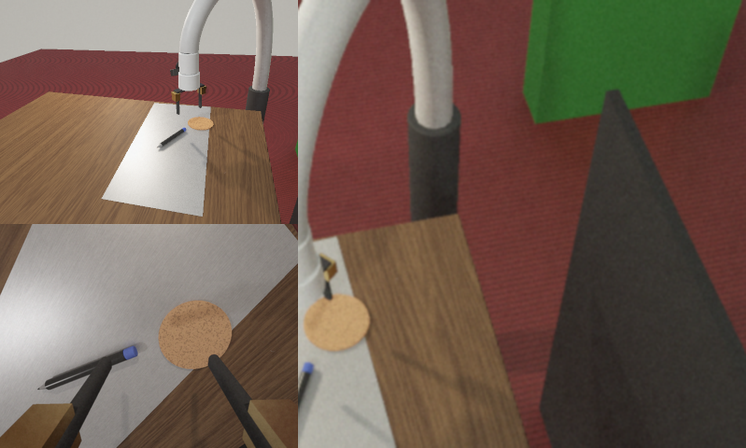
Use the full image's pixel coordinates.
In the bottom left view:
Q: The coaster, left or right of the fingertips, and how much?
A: Right: 0.044 m
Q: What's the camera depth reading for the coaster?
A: About 0.182 m
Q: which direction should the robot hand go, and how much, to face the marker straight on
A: Left: 0.089 m, down: 0.040 m
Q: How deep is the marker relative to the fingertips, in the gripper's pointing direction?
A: About 0.049 m
